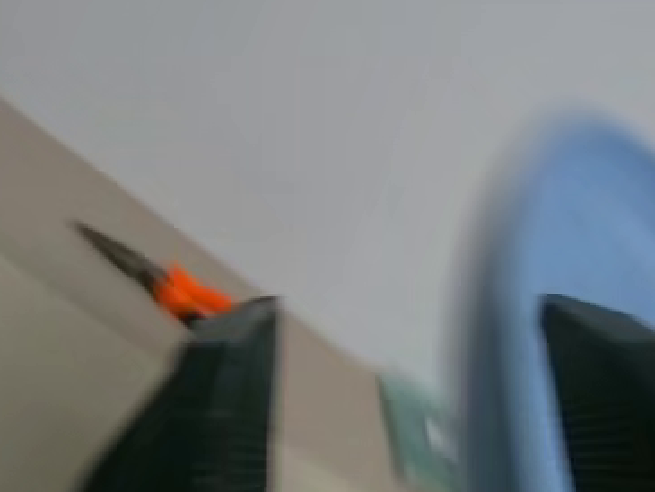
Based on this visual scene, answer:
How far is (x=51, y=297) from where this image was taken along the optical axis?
43.5 cm

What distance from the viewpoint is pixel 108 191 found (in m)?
0.612

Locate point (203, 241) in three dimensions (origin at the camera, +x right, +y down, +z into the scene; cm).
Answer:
(-11.3, -0.4, 65.6)

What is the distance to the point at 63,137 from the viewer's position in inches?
24.21

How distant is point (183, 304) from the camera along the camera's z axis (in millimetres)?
533

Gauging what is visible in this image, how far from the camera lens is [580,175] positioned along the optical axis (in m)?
0.221

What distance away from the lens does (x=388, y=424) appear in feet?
2.128

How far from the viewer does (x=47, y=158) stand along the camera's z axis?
0.575 metres

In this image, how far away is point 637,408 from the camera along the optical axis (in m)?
0.073

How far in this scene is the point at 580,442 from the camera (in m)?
0.083

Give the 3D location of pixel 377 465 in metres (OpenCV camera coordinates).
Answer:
(0.042, 0.183, 0.588)
